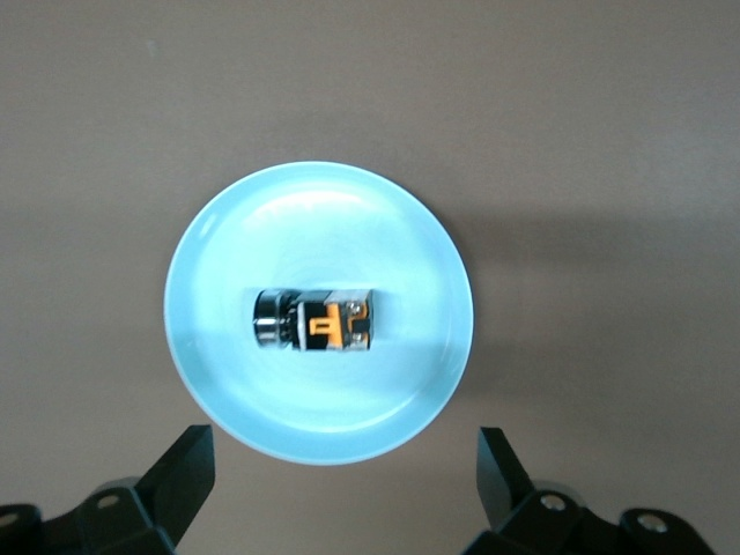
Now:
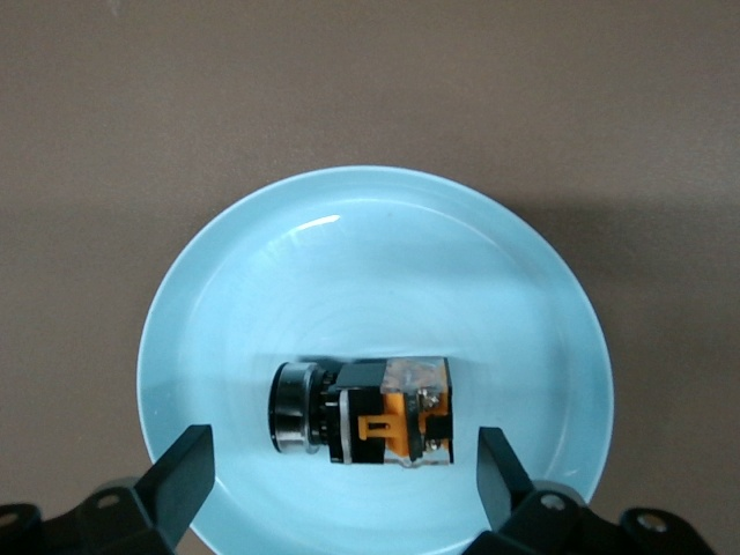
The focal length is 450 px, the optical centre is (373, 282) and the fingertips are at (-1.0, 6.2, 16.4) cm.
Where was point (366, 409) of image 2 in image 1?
[315, 314]
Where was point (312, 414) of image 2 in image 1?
[281, 321]
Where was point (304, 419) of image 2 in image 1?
[276, 325]
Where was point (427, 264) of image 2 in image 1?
[362, 229]
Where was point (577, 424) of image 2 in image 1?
[455, 332]
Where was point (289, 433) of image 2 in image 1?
[267, 333]
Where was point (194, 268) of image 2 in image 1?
[204, 228]
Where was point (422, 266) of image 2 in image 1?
[358, 230]
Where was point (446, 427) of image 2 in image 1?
[365, 327]
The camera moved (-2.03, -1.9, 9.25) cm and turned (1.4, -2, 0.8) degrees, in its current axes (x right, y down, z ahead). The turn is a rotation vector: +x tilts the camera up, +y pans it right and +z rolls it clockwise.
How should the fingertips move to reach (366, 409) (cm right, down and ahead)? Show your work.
Same point in image 1: (315, 314)
Lens distortion: small
Corrected for the turn = (315, 314) rotated by (-1.4, 2, -0.8) degrees = (331, 326)
Parallax in y = 326 - 409 = -83 px
Pixels from centre = 326 - 282 = 44 px
Depth = (focal length * move down - pixels from centre * move ahead) / parallax = (450 * (-1.9) - 44 * 9.25) / (-83) = (-855 - 407) / (-83) = -1262 / (-83) = 15.2 cm
Right of the camera = (x - centre x) * depth / focal length = (366 - 373) * 15.2 / 450 = -0.2 cm
Down from the camera = (y - centre y) * depth / focal length = (409 - 282) * 15.2 / 450 = 4.3 cm
From the fingertips = (right, down, depth) - fingertips = (-0.2, 4.3, 15.2) - (-1.0, 6.2, 16.4) = (0.8, -1.9, -1.2) cm
Between the fingers? no
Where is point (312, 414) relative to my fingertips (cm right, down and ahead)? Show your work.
Same point in image 1: (281, 321)
Lens distortion: small
Corrected for the turn = (281, 321) rotated by (-1.4, 2, -0.8) degrees = (298, 333)
Parallax in y = 333 - 414 = -81 px
Pixels from centre = 333 - 282 = 51 px
Depth = (focal length * move down - pixels from centre * move ahead) / parallax = (450 * (-1.9) - 51 * 9.25) / (-81) = (-855 - 471.75) / (-81) = -1326.75 / (-81) = 16.4 cm
Right of the camera = (x - centre x) * depth / focal length = (312 - 373) * 16.4 / 450 = -2.2 cm
Down from the camera = (y - centre y) * depth / focal length = (414 - 282) * 16.4 / 450 = 4.8 cm
From the fingertips = (right, down, depth) - fingertips = (-2.2, 4.8, 16.4) - (-1.0, 6.2, 16.4) = (-1.2, -1.4, 0.0) cm
Between the fingers? maybe
